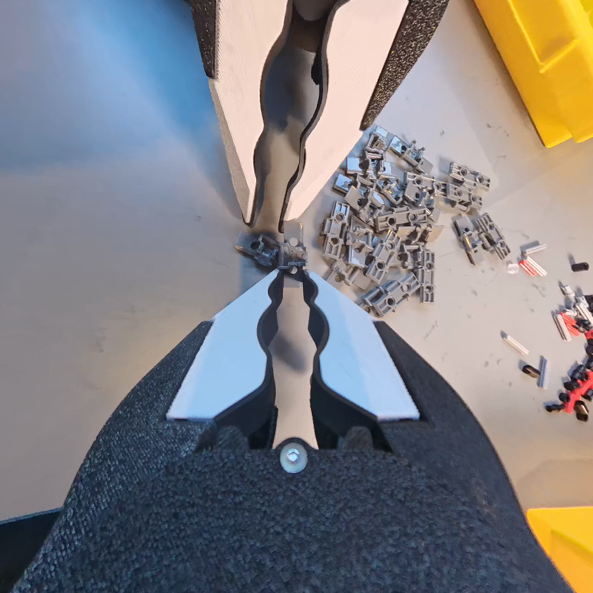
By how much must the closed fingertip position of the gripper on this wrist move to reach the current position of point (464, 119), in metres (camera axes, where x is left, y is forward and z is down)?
(-0.138, 0.052, -0.131)

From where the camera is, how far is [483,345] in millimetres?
190

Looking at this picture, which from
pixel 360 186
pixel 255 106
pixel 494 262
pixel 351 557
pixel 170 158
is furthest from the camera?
pixel 494 262

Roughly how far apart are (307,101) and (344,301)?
150 mm

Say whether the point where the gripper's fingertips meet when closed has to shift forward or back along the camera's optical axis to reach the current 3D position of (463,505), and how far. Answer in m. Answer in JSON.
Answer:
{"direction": "back", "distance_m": 0.108}

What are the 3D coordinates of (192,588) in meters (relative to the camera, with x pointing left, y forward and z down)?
(0.015, 0.037, 0.043)

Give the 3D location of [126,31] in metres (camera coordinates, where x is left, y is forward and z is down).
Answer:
(0.099, 0.145, -0.154)

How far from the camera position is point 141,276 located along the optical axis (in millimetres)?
137

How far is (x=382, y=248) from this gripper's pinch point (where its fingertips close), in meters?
0.060

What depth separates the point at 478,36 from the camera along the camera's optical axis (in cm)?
21.6

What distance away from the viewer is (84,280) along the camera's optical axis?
130 millimetres

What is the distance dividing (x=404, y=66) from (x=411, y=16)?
14mm

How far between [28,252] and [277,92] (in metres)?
0.171

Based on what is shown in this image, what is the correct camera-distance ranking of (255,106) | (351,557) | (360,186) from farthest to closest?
(360,186) → (255,106) → (351,557)

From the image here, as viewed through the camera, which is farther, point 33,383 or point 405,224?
point 405,224

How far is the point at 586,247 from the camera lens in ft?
0.748

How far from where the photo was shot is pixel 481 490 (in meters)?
0.050

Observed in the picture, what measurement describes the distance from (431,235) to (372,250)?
5.4cm

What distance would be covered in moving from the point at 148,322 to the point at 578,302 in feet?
1.100

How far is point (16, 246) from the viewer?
124mm

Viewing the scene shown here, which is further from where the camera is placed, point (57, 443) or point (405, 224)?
point (405, 224)

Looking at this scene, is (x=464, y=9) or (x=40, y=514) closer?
(x=40, y=514)

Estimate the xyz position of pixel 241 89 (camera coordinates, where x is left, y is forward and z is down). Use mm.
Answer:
(23, 103, -86)

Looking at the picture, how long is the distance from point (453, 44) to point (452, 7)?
0.114 ft

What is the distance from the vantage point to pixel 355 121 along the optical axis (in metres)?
0.111

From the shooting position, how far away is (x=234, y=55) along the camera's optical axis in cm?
9.7

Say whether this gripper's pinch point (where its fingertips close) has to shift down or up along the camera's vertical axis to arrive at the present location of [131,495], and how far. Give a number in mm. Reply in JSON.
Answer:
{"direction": "down", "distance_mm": 51}
